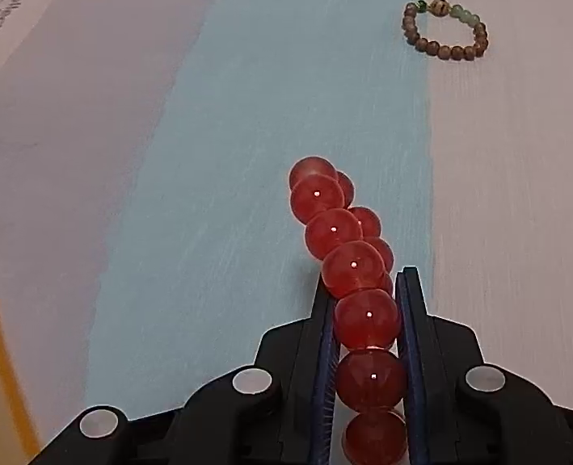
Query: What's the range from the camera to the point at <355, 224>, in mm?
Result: Maybe 119 mm.
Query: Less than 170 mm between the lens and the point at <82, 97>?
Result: No.
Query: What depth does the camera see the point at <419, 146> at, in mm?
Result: Somewhere near 247 mm.
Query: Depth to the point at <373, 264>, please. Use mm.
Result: It's roughly 106 mm from the lens.
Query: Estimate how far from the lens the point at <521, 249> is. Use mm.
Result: I'd say 213 mm.
